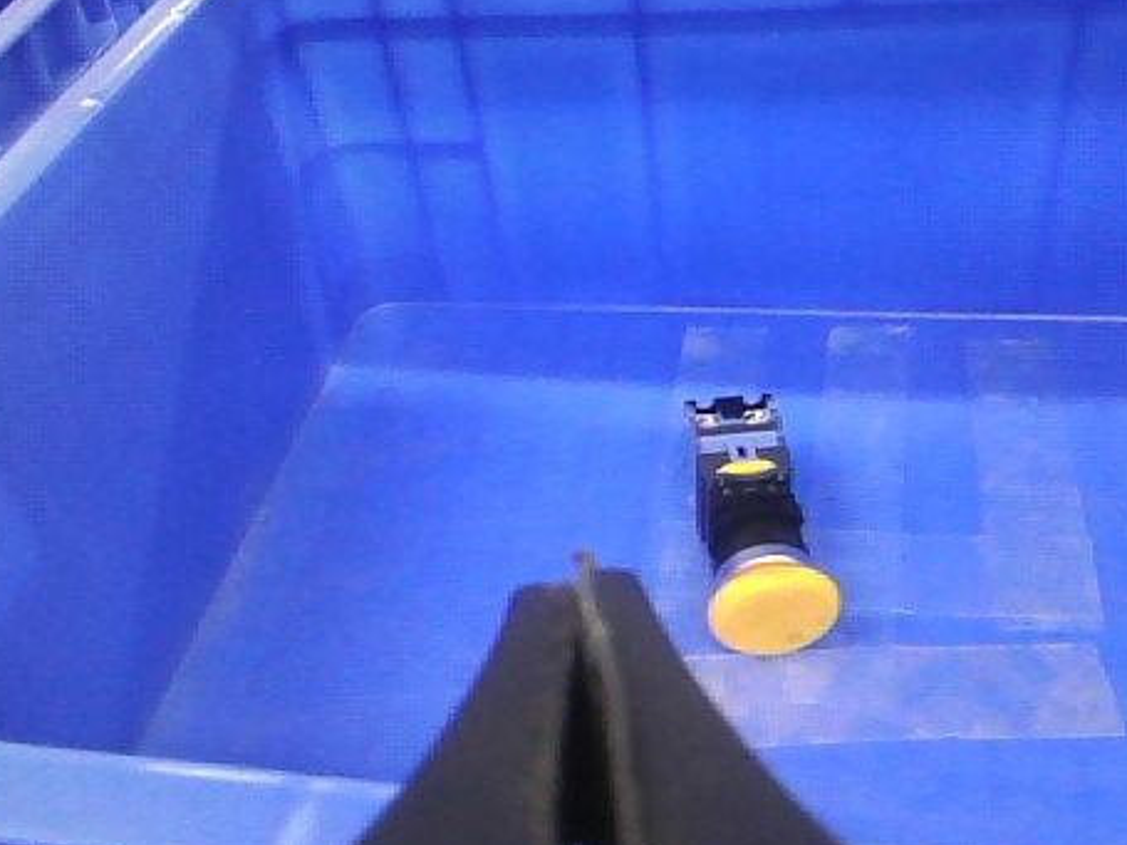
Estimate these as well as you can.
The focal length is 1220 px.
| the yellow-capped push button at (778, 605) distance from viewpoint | 14.4 in |
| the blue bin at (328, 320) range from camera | 19.2 in |
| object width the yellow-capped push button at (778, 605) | 1.5 in |
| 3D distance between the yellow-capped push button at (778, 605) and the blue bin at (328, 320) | 8.5 in |
